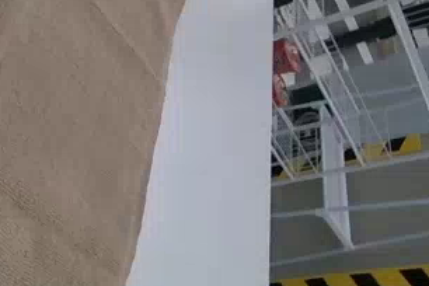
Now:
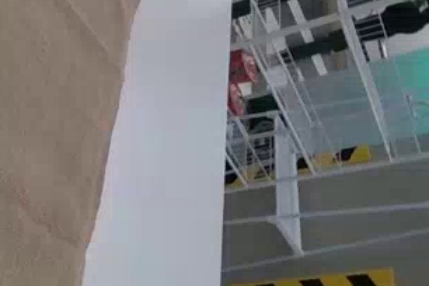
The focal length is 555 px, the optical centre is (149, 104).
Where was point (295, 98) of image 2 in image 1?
[340, 86]
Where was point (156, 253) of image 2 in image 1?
[202, 250]
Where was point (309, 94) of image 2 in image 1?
[355, 83]
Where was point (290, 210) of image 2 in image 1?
[339, 203]
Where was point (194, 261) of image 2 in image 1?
[241, 258]
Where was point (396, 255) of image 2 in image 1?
out of view
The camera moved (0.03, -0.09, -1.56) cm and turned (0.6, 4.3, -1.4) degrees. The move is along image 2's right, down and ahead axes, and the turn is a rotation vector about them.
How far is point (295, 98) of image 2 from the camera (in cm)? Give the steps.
Same point in image 1: (340, 86)
Lens distortion: small
Corrected for the turn = (340, 86) rotated by (-0.6, -4.3, 1.4) degrees = (295, 96)
Parallax in y = 96 - 98 = -2 px, too small to triangulate
Depth by eye ≈ 217.7 cm
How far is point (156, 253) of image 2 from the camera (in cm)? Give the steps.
Same point in image 1: (202, 250)
Lens distortion: small
Corrected for the turn = (202, 250) rotated by (-0.6, -4.3, 1.4) degrees = (157, 256)
Parallax in y = 256 - 253 = 3 px, too small to triangulate
Depth by eye ≈ 51.6 cm
